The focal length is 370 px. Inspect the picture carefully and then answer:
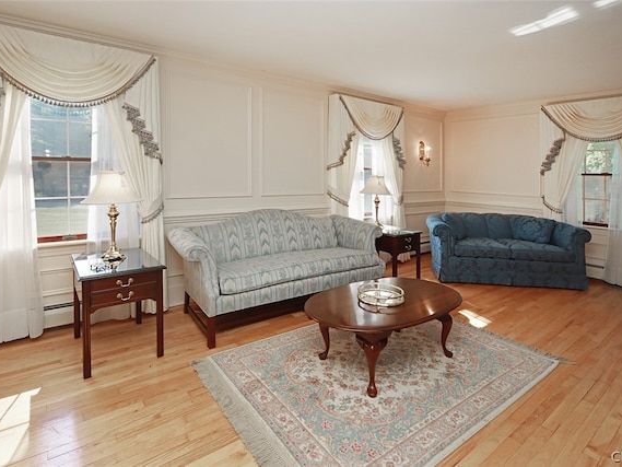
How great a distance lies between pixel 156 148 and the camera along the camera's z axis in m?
3.45

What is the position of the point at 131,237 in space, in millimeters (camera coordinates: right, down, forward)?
(-1666, 41, 3435)

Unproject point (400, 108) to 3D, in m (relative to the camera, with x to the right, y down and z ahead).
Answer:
(1.33, -1.86, 5.58)

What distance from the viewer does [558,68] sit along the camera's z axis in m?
3.96

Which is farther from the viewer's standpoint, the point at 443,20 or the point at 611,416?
the point at 443,20

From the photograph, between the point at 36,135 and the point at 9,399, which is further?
the point at 36,135

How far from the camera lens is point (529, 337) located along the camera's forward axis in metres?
3.16

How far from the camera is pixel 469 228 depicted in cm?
533

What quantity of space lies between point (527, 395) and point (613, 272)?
358 centimetres

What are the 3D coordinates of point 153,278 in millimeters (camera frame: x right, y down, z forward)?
(-1139, 324, 2677)

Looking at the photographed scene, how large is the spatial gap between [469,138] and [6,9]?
603 centimetres

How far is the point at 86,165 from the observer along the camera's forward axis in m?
3.29

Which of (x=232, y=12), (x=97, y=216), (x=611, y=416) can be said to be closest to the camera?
(x=611, y=416)

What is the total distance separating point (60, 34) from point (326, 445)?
11.8 ft

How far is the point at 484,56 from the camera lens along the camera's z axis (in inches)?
143

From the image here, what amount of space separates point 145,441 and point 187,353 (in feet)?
3.15

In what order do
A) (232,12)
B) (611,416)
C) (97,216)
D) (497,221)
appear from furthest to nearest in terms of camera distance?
(497,221), (97,216), (232,12), (611,416)

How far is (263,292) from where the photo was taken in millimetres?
3214

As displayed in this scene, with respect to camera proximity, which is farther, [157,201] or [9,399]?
[157,201]

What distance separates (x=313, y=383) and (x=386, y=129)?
13.2 feet

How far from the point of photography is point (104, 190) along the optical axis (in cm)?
262

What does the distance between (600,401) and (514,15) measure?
8.68 feet

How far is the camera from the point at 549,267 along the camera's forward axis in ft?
14.7
